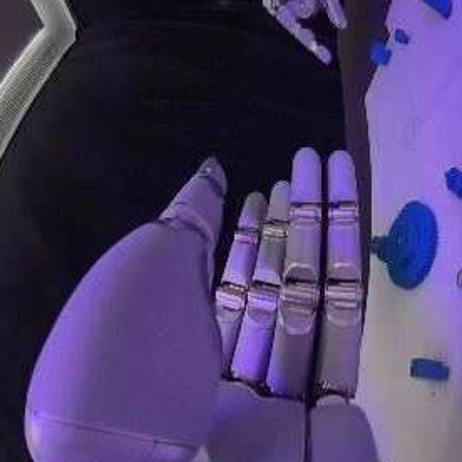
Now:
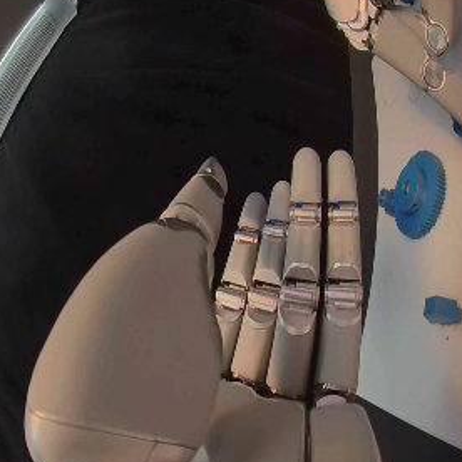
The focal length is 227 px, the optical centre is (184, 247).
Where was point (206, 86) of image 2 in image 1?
[202, 117]
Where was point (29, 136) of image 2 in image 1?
[26, 161]
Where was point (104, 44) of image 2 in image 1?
[102, 71]
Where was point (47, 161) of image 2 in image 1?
[44, 187]
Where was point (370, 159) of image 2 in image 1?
[364, 199]
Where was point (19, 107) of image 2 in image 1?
[17, 131]
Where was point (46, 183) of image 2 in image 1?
[42, 209]
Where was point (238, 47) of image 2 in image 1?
[233, 77]
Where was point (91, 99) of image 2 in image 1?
[88, 127]
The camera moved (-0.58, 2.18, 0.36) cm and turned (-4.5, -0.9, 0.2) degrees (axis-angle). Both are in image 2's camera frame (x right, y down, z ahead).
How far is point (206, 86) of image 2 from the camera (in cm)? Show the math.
Same point in image 1: (202, 117)
Lens distortion: too large to triangulate
Estimated depth ~ 67.5 cm
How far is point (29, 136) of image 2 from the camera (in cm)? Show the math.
Same point in image 1: (26, 161)
Lens distortion: too large to triangulate
Estimated depth ~ 82.4 cm
